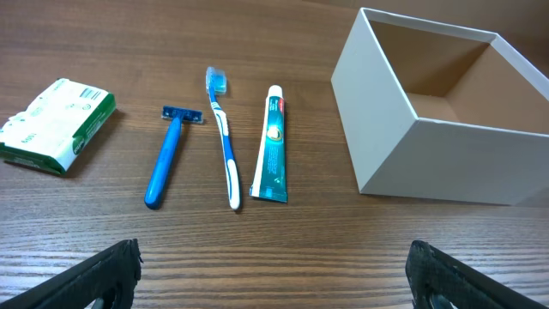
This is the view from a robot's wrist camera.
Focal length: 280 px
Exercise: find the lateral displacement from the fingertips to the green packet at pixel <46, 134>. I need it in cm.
Left 18.6 centimeters

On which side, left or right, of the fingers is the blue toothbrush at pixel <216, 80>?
Left

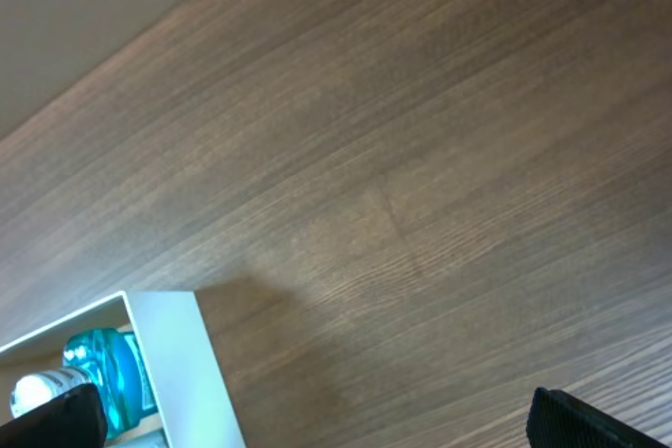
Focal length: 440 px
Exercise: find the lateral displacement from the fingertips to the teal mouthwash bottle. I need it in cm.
Left 15.5 centimeters

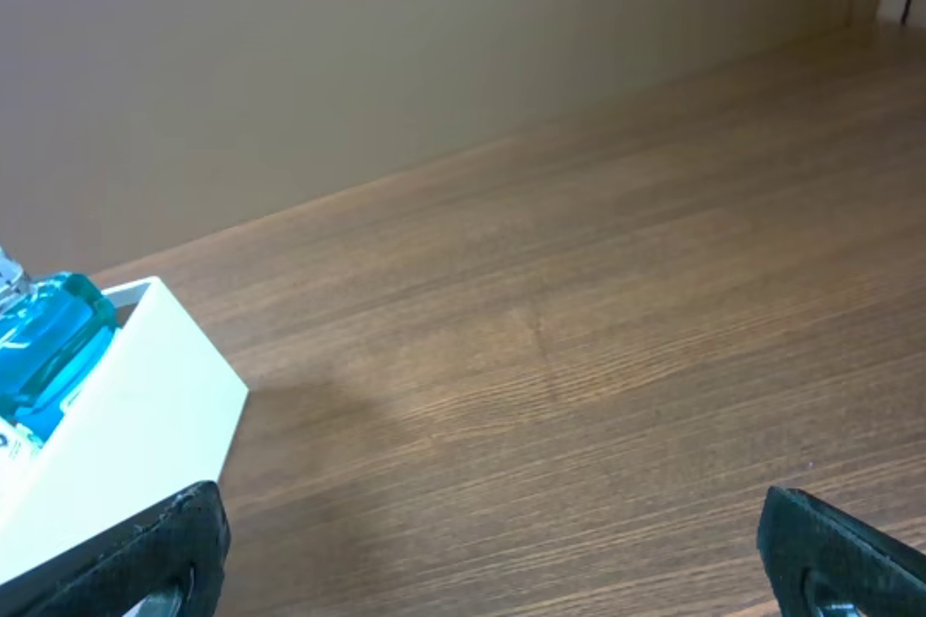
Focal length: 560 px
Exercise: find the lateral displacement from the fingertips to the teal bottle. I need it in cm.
Left 21.4 centimeters

